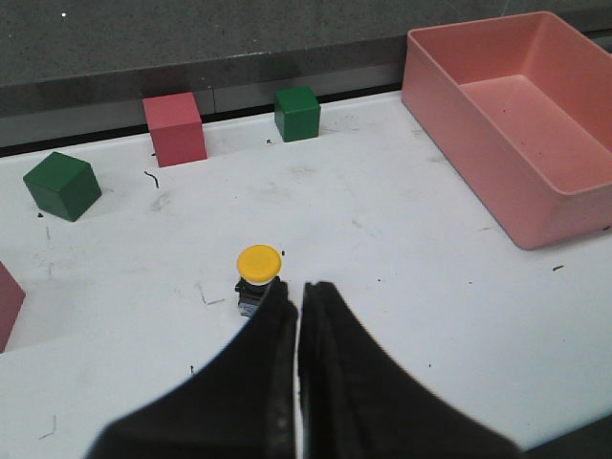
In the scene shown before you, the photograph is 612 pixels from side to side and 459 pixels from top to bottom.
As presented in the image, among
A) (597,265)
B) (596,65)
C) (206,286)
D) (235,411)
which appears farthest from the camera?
(596,65)

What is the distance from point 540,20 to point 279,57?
38.8 cm

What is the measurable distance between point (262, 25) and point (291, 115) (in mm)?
139

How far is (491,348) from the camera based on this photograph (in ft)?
1.43

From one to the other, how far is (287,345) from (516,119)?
66.4 centimetres

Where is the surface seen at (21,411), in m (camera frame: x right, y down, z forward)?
(-0.228, 0.163, 0.377)

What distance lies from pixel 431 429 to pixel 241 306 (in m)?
0.38

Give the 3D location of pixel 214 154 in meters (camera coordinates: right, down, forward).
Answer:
(-0.116, -0.068, 0.594)

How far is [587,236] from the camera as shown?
0.53 metres

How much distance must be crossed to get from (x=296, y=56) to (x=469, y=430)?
0.58 meters

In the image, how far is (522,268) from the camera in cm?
49.8

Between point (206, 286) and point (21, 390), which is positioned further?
point (206, 286)

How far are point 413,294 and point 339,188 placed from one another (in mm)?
158

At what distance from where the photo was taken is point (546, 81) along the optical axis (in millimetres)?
706

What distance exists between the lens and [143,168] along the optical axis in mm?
571

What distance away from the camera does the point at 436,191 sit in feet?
1.86

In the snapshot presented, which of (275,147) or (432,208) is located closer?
(432,208)

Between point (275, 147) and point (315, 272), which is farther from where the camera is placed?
point (275, 147)

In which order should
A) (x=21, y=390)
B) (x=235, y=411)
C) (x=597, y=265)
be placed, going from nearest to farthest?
1. (x=235, y=411)
2. (x=21, y=390)
3. (x=597, y=265)

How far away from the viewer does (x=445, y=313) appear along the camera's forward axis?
0.46 metres

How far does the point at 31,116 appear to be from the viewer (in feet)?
1.80

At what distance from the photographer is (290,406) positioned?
0.233ft

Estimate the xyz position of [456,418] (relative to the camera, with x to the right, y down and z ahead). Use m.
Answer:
(0.020, 0.028, 0.064)
